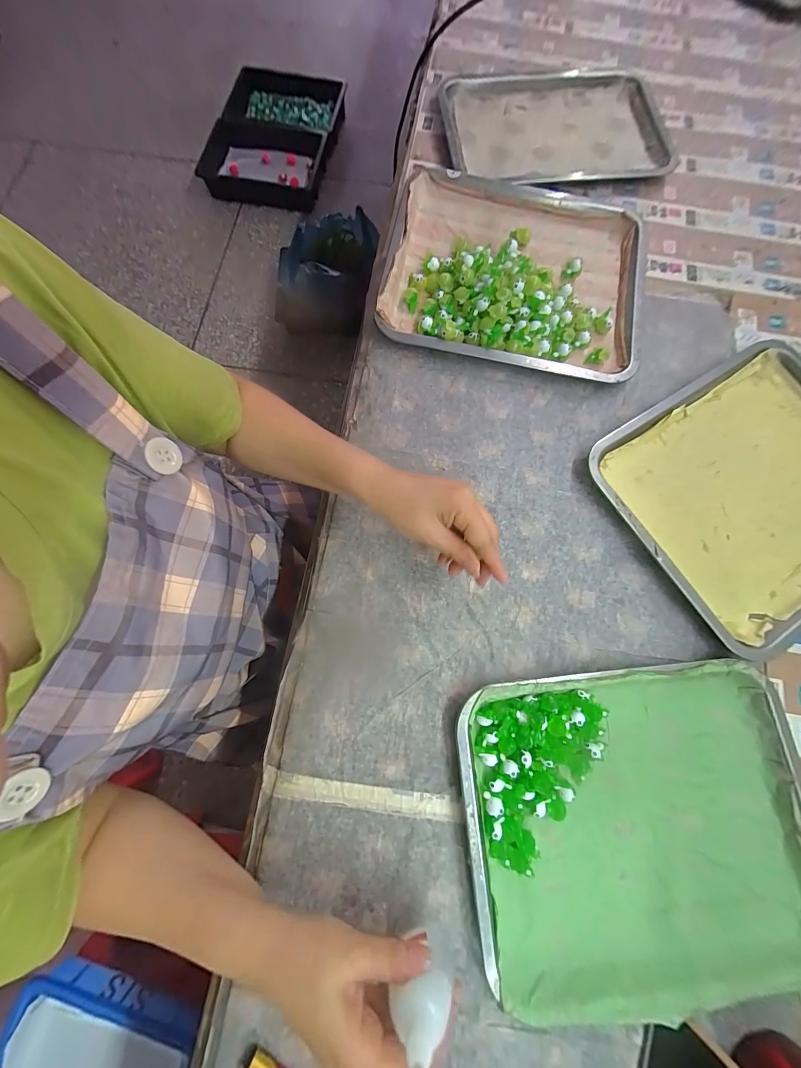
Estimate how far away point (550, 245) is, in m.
0.424
